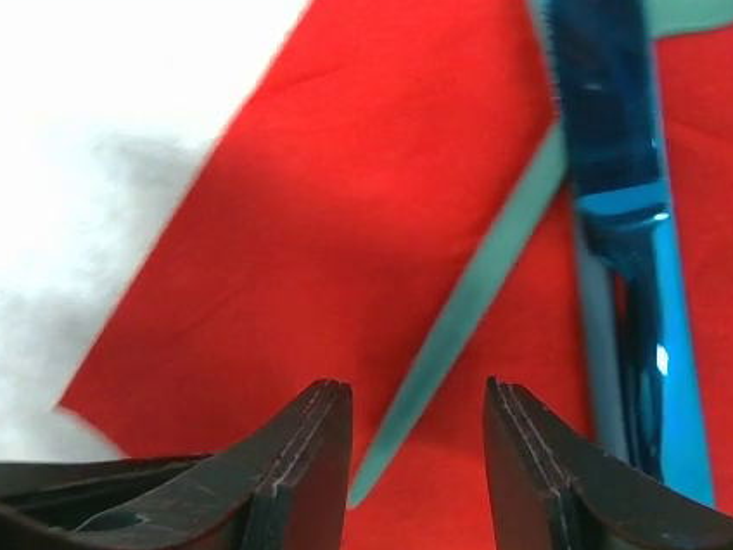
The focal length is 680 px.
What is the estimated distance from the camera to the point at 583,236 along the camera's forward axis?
0.146 m

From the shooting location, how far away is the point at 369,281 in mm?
164

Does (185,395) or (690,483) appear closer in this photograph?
(690,483)

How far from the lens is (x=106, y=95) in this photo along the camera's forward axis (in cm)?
16.8

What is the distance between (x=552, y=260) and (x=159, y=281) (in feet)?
0.320

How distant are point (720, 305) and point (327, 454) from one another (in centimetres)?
9.6

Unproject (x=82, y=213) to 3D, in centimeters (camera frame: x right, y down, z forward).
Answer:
(-7.1, -1.5, 17.7)

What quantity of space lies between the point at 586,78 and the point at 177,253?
0.344ft

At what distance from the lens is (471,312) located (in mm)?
160

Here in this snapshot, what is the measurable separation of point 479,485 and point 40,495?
100 mm

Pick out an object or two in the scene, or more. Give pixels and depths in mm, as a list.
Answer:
- teal spoon (465,305): 160 mm
- blue knife (604,80): 136 mm

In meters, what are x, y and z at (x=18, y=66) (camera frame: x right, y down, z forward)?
(-0.083, -0.050, 0.171)

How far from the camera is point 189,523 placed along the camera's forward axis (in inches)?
2.85

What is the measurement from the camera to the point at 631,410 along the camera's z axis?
0.153 meters

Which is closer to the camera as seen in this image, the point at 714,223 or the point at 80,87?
the point at 714,223

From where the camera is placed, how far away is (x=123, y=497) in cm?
14.0

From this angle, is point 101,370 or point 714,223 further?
point 101,370

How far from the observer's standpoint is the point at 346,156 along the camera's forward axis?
0.519 feet
